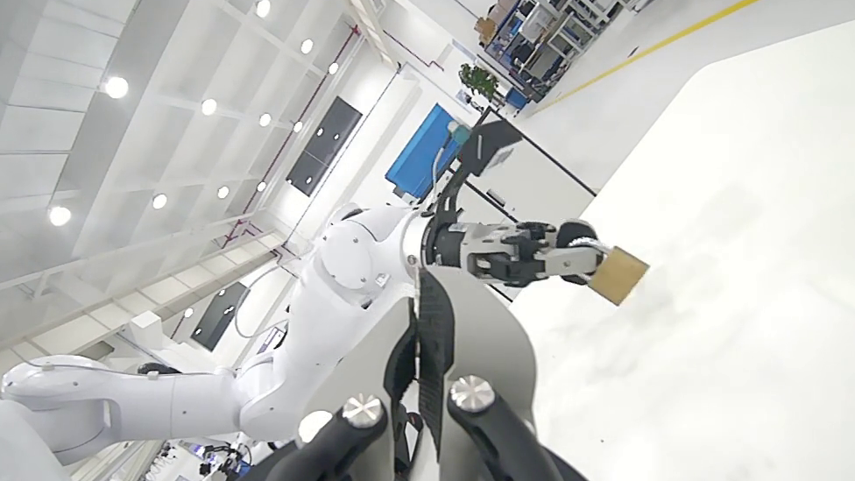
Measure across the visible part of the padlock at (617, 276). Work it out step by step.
Physical size ≈ 3.9 cm
Edge pixels: (605, 297), (631, 255)
Size in the image = √((631 − 605)² + (297 − 255)²) = 49 px
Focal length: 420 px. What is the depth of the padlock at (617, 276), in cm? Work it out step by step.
Depth = focal length × physical size ÷ size in the image = 420 × 3.9 ÷ 49 = 33.4 cm
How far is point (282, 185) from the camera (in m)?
6.266
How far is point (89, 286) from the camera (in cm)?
472.0
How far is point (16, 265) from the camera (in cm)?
368.3
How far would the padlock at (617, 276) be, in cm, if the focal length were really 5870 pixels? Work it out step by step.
Depth = focal length × physical size ÷ size in the image = 5870 × 3.9 ÷ 49 = 467.2 cm
